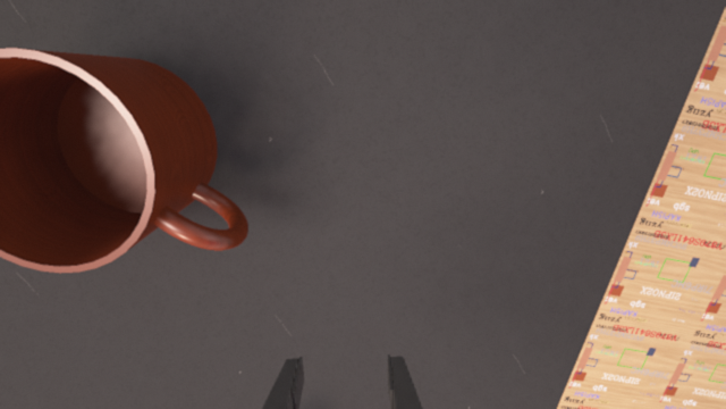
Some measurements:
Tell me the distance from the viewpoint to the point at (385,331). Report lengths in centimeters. The point at (385,331) has a depth from the camera of 27.5 centimeters.
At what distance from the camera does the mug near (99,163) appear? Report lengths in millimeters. The z-distance from the camera to the mug near (99,163) is 235 millimeters.
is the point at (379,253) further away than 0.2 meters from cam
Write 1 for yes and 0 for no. 1
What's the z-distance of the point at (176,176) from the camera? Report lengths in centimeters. The depth of the point at (176,176) is 18.5 centimeters.
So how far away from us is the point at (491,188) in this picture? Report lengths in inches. Relative to the camera, the point at (491,188) sits at a depth of 9.7 inches.
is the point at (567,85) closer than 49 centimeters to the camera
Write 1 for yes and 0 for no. 1
